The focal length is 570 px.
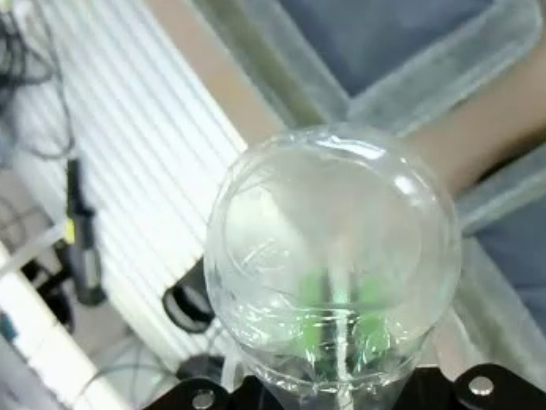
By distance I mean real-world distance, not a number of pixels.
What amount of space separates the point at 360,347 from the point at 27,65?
879 mm

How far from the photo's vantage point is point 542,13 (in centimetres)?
41.3

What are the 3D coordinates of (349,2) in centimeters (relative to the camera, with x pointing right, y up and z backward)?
(6.4, 17.4, -47.1)

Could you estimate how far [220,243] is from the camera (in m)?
0.121

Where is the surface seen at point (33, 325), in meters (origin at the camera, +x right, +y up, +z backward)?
(-0.421, -0.215, -0.942)

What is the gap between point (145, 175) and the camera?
835 millimetres

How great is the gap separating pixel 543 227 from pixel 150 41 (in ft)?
1.784

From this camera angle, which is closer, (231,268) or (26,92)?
(231,268)

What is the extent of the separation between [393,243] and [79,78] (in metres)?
0.793

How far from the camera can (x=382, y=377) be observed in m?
0.100

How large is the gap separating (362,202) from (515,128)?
397mm

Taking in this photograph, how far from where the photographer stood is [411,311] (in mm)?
107

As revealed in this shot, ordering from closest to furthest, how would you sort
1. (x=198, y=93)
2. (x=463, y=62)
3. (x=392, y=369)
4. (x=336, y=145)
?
(x=392, y=369) < (x=336, y=145) < (x=463, y=62) < (x=198, y=93)

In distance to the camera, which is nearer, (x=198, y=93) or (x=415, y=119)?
(x=415, y=119)

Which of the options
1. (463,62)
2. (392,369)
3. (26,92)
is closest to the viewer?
(392,369)

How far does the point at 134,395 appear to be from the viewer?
0.973 meters

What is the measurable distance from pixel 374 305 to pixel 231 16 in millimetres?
431

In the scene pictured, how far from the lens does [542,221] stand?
47.2 cm

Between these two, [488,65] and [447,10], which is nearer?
[488,65]

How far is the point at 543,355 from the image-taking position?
52.2cm

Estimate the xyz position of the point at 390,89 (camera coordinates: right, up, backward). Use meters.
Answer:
(0.100, 0.099, -0.478)

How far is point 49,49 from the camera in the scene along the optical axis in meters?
0.816

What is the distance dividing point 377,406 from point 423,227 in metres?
0.037
